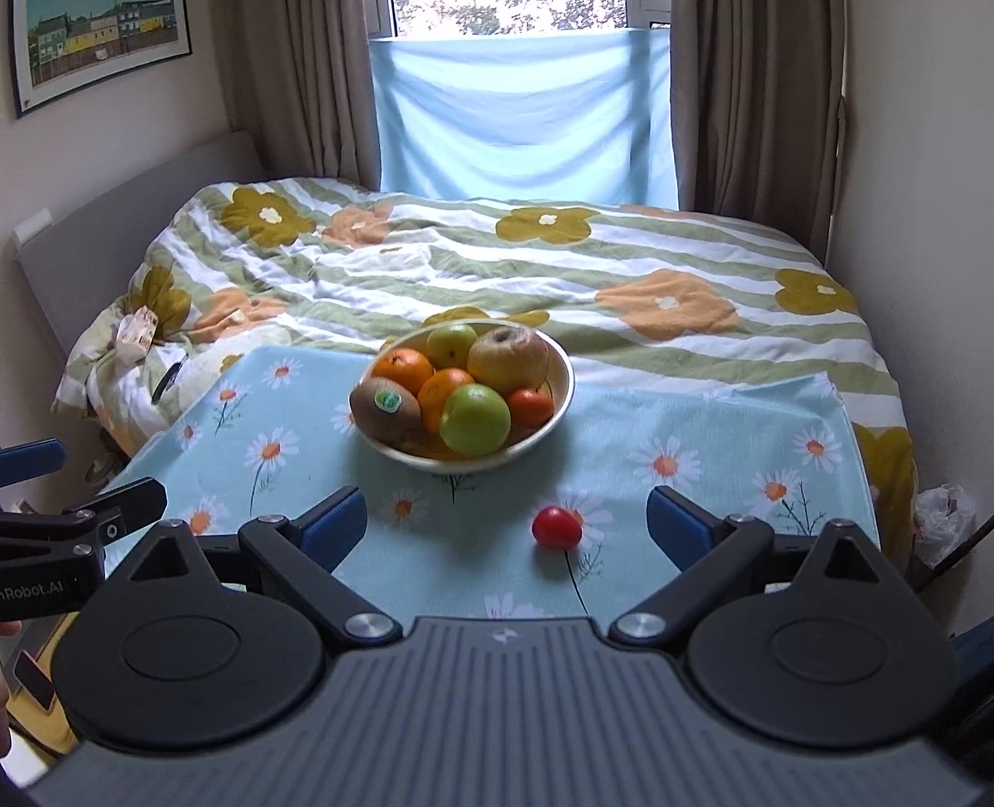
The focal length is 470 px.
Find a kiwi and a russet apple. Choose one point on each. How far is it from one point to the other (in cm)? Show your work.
Kiwi: at (384, 410), depth ≈ 36.3 cm
Russet apple: at (509, 360), depth ≈ 39.0 cm
Gap across the image ≈ 10.8 cm
Depth gap = 39.0 − 36.3 = 2.7 cm
Total distance = √(gap across the image² + depth gap²) = √(10.8² + 2.7²) = 11.1 cm
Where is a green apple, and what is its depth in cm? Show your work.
Position in the image: (474, 427)
Opposite edges: (464, 455), (488, 387)
Size in pixels = √((488 − 464)² + (455 − 387)²) = 72 px
Real size ≈ 5.3 cm
Distance = focal length × real size / size in pixels = 470 × 5.3 / 72 = 34.6 cm
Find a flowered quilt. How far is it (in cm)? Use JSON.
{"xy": [664, 301], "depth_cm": 89.1}
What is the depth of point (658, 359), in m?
0.762
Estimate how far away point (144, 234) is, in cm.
108.5
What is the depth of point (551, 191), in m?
1.606
